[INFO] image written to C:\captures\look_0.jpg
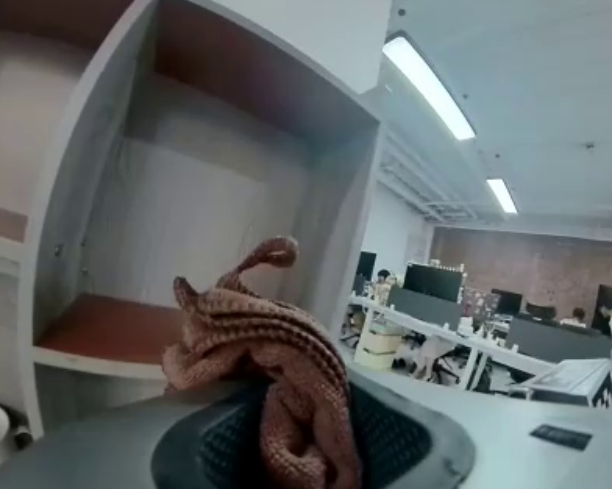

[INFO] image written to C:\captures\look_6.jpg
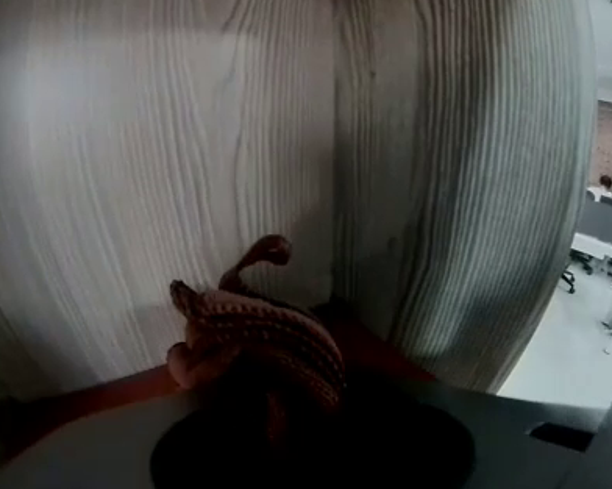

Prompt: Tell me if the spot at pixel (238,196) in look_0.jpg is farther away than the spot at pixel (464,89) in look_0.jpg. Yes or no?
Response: No

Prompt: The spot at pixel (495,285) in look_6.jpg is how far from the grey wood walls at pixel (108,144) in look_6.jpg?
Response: About 0.19m

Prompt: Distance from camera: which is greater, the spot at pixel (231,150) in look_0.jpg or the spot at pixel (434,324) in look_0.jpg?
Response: The spot at pixel (434,324) in look_0.jpg

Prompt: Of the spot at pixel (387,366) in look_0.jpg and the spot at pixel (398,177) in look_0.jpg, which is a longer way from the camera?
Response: The spot at pixel (398,177) in look_0.jpg

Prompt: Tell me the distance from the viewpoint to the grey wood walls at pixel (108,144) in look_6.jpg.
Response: About 0.09m

